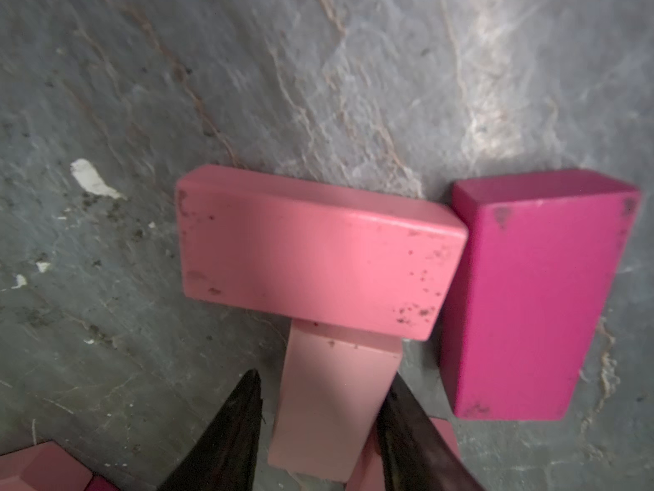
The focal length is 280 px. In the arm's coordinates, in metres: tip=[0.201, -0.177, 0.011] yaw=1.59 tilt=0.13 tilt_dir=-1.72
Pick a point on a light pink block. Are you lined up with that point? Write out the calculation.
Light pink block: pixel (331, 402)
Where the gripper would land: (319, 388)
Error right in the image ≈ 0.005 m
Error up in the image ≈ 0.015 m (measured parallel to the ground, though from here the point appears below the landing spot)
Image right, in the arm's axes = (cos(yaw), sin(yaw)) = (cos(1.59), sin(1.59)) = (-0.019, 1.000)
Image up, in the arm's axes = (-sin(yaw), cos(yaw)) = (-1.000, -0.019)
Move = error right * image right + error up * image up = 0.005 * (-0.019, 1.000) + 0.015 * (-1.000, -0.019) = (-0.015, 0.005) m
Goal = tip + move = (0.201, -0.177) + (-0.015, 0.005) = (0.186, -0.172) m
Distance to move = sqrt((-0.015)^2 + 0.005^2) = 0.016 m
Lined up (within 0.02 m)? 0.016 < 0.02, so yes
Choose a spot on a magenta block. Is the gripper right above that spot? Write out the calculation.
Magenta block: pixel (527, 292)
Where the gripper would land: (319, 388)
Error right in the image ≈ 0.047 m
Error up in the image ≈ 0.050 m
Image right, in the arm's axes = (cos(yaw), sin(yaw)) = (cos(1.59), sin(1.59)) = (-0.019, 1.000)
Image up, in the arm's axes = (-sin(yaw), cos(yaw)) = (-1.000, -0.019)
Move = error right * image right + error up * image up = 0.047 * (-0.019, 1.000) + 0.050 * (-1.000, -0.019) = (-0.051, 0.046) m
Goal = tip + move = (0.201, -0.177) + (-0.051, 0.046) = (0.150, -0.131) m
Distance to move = sqrt((-0.051)^2 + 0.046^2) = 0.069 m
Lined up (within 0.02 m)? 0.069 >= 0.02, so no
